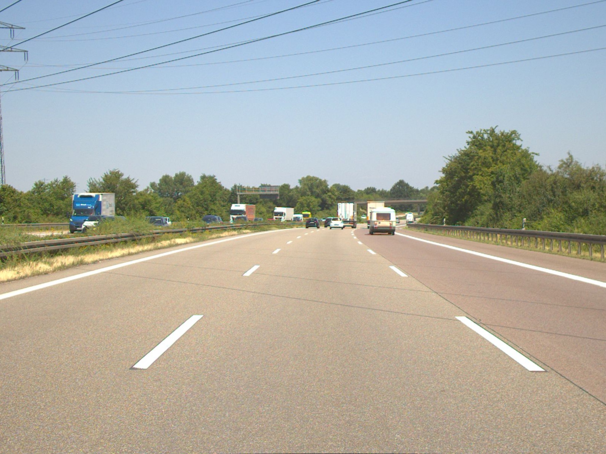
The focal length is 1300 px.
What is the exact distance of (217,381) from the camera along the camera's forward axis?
11661mm

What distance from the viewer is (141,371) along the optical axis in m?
12.4

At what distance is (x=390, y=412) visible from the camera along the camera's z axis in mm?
9872

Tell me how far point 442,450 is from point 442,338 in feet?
24.5

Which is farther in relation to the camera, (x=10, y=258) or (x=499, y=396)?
(x=10, y=258)

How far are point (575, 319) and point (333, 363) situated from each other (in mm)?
6389

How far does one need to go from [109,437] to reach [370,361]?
4795 mm

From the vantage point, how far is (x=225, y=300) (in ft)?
72.3

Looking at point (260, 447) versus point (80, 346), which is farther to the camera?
point (80, 346)

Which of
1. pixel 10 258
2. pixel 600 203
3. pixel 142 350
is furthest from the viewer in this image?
pixel 600 203

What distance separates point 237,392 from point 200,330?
586 cm

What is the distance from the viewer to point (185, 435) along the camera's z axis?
29.3 feet

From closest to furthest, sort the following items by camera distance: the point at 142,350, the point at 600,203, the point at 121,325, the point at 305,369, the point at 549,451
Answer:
1. the point at 549,451
2. the point at 305,369
3. the point at 142,350
4. the point at 121,325
5. the point at 600,203

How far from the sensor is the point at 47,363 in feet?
42.7

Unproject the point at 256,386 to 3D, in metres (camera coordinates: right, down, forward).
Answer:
(-0.41, 1.39, 11.37)

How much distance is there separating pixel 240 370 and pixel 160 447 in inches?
152

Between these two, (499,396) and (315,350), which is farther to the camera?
(315,350)

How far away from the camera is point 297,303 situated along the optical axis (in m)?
21.4

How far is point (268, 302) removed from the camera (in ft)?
72.0

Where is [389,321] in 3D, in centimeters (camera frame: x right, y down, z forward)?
(121, 132, 1809)

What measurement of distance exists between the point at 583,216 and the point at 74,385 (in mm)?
59066

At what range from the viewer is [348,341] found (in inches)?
605

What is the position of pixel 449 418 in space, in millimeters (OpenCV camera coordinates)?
(1090, 1419, 9662)
